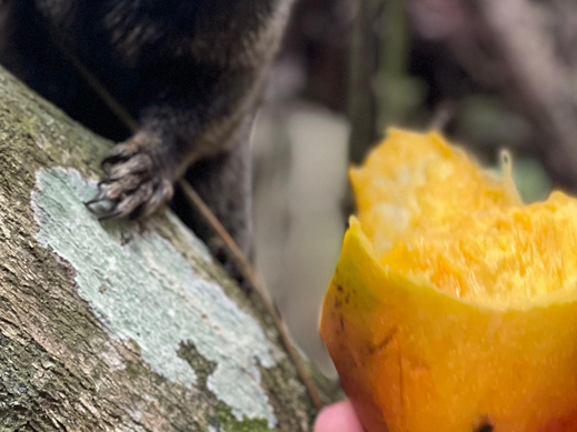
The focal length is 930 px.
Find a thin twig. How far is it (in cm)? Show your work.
Pixel: (215, 225)
Opposite edges: (58, 42), (321, 405)
Size in pixels = sqrt((321 - 58)^2 + (405 - 42)^2) = 448 px
Real size: about 18.0 cm
Distance = focal length * real size / size in pixels = 930 * 18.0 / 448 = 37.4 cm
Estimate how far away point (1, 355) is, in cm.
26.4
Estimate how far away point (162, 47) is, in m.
0.374
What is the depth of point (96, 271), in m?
0.298
